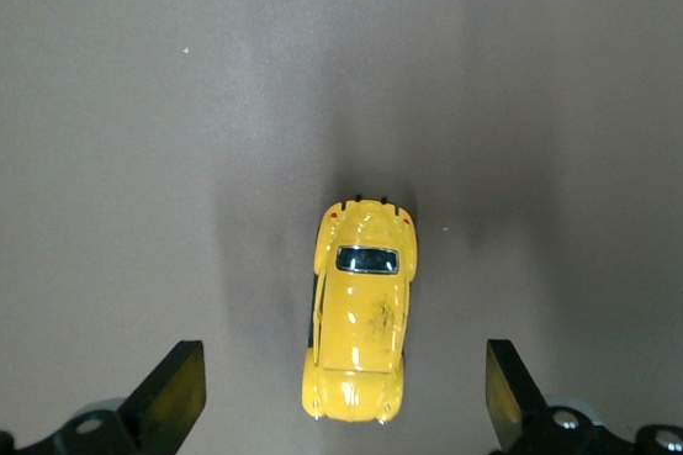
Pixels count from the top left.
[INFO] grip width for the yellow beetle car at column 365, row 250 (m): 0.04
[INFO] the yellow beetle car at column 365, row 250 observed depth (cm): 20
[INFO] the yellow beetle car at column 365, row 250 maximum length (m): 0.09
